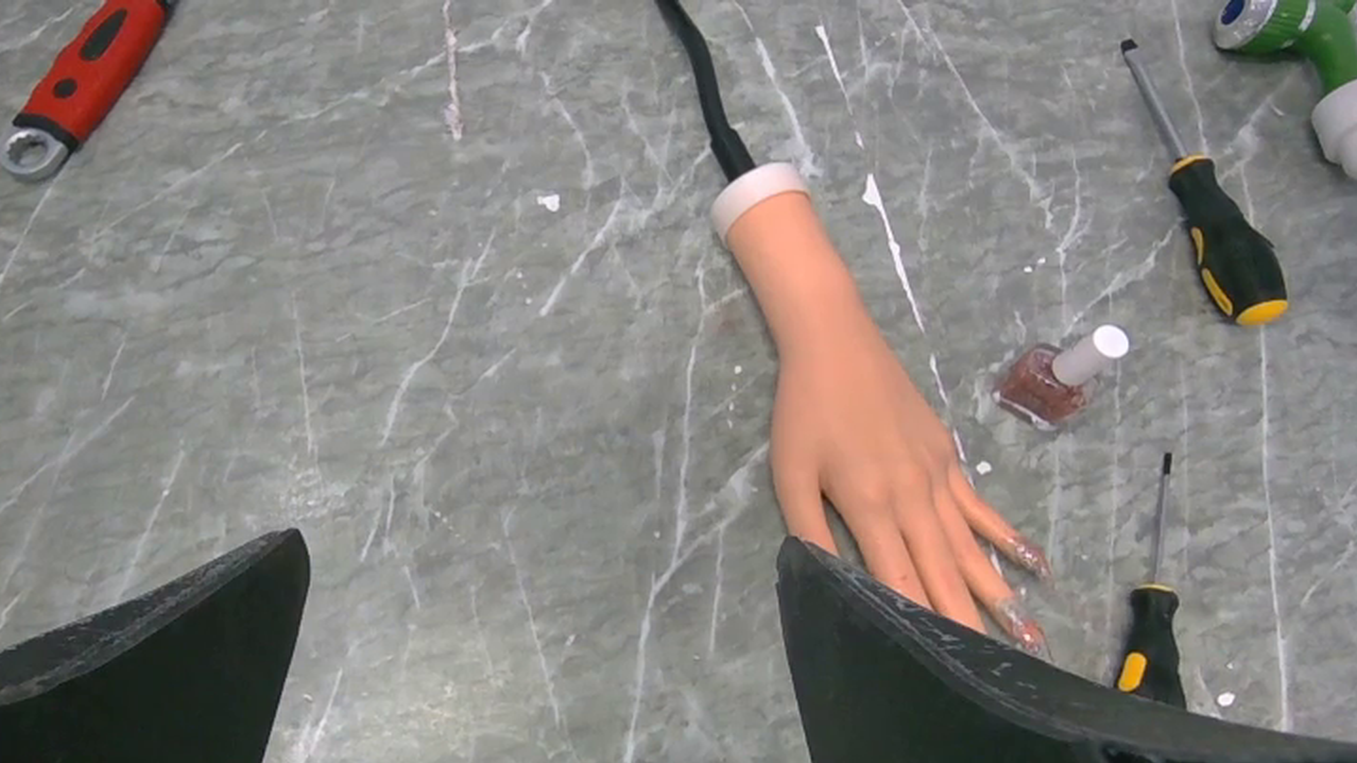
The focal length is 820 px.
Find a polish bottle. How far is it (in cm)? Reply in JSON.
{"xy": [1046, 386], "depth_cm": 38.5}
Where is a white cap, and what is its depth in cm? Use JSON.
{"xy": [1097, 350], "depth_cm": 34.6}
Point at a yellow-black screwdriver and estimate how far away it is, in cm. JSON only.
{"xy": [1240, 272], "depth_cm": 40.9}
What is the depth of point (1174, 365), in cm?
41.8
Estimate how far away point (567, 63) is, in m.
0.47
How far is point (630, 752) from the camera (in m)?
0.35
